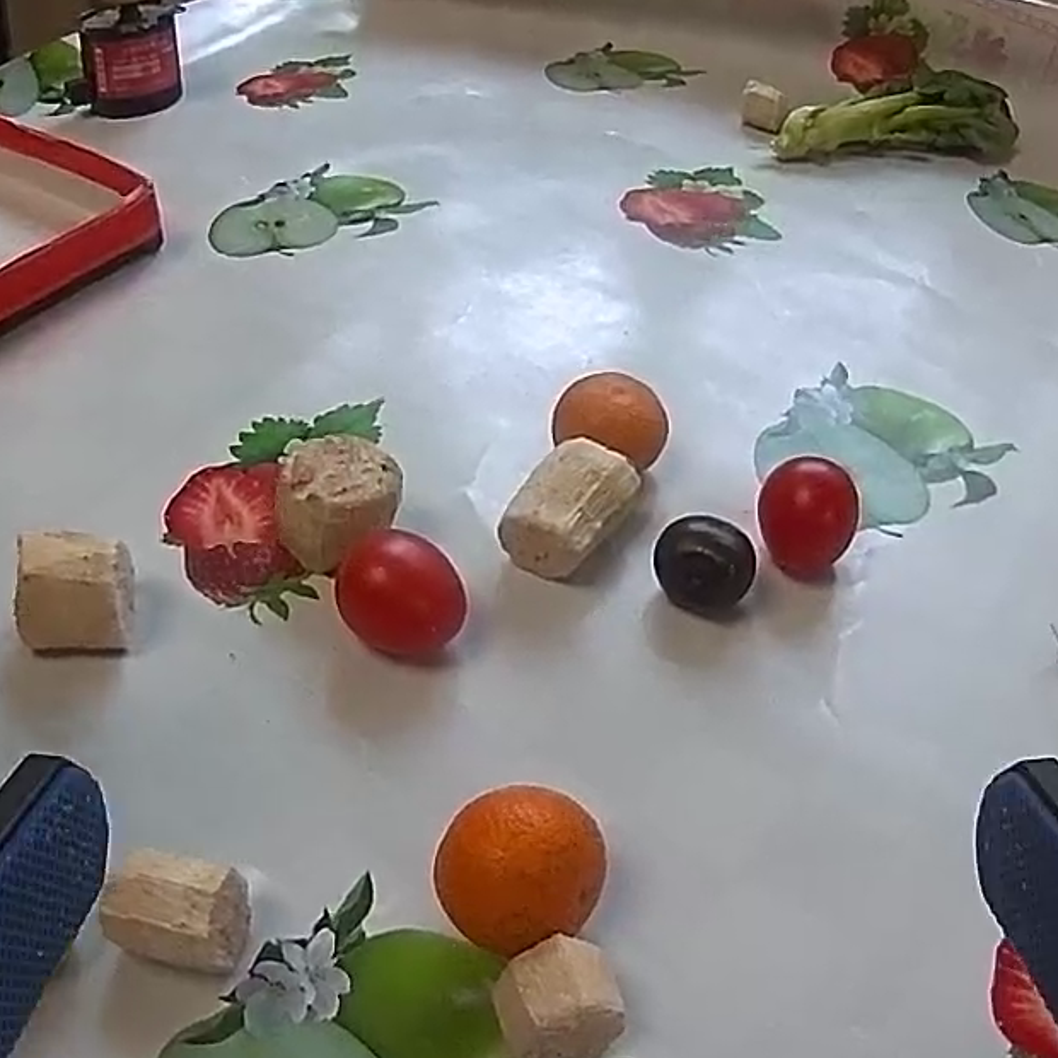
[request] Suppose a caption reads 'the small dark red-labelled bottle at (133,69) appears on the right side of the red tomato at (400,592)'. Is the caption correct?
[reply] no
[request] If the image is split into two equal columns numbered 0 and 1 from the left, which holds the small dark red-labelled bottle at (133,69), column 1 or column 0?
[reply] column 0
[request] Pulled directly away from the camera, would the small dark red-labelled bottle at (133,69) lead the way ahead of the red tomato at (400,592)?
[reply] yes
